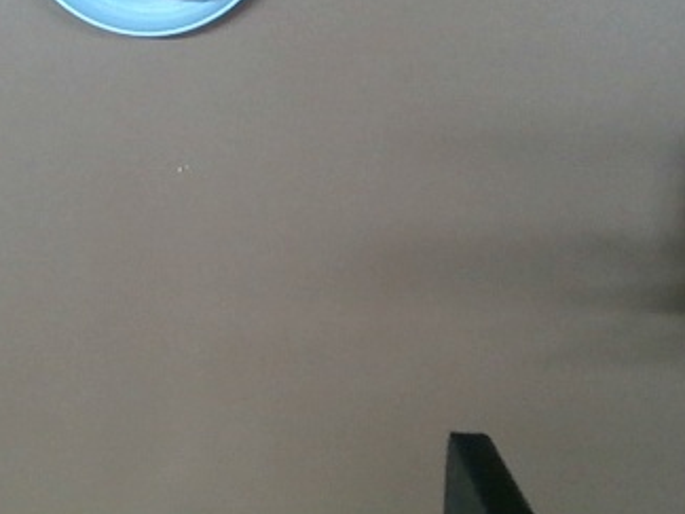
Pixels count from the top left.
Q: Compute the depth of the surface at (571, 369) in camera coordinates. (Unit: millimeters)
A: 691 mm.
Q: Going by depth from the camera, is the surface at (394, 377) the nearer one relative to the surface at (5, 30)?
A: No.
Q: Range to the surface at (229, 62)? (Unit: millimeters)
A: 602 mm.
Q: the depth at the surface at (115, 178)? (Unit: millimeters)
A: 623 mm.
Q: Is the separation between the surface at (83, 383) and the camera under 2000 mm?
A: Yes.
Q: Kindly provide the distance between the surface at (115, 178) and the surface at (229, 62). (Unit: millimeters)
A: 128 mm.
